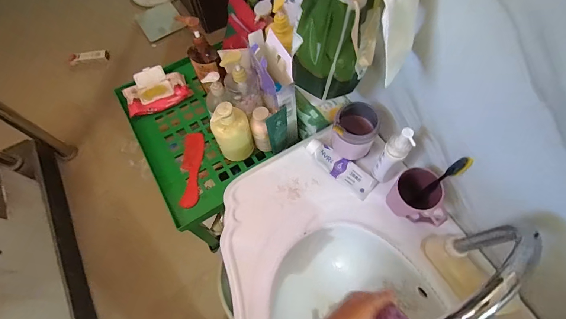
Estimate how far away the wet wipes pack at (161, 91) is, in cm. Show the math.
Edge pixels: (127, 110), (192, 91)
Real size ≈ 20.1 cm
Size in the image = √((192 − 127)² + (110 − 91)²) = 68 px
Focal length ≈ 290 px
Distance = focal length × real size ÷ size in the image = 290 × 20.1 ÷ 68 = 85.7 cm
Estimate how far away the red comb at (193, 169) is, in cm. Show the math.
Edge pixels: (195, 132), (187, 208)
Real size ≈ 20.0 cm
Size in the image = √((195 − 187)² + (208 − 132)²) = 76 px
Distance = focal length × real size ÷ size in the image = 290 × 20.0 ÷ 76 = 76.3 cm
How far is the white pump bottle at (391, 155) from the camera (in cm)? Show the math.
Edge pixels: (412, 129), (374, 178)
Real size ≈ 11.8 cm
Size in the image = √((412 − 374)² + (178 − 129)²) = 62 px
Distance = focal length × real size ÷ size in the image = 290 × 11.8 ÷ 62 = 55.2 cm
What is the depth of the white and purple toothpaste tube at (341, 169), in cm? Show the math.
Edge pixels: (309, 142), (371, 191)
Real size ≈ 17.3 cm
Size in the image = √((371 − 309)² + (191 − 142)²) = 79 px
Distance = focal length × real size ÷ size in the image = 290 × 17.3 ÷ 79 = 63.5 cm
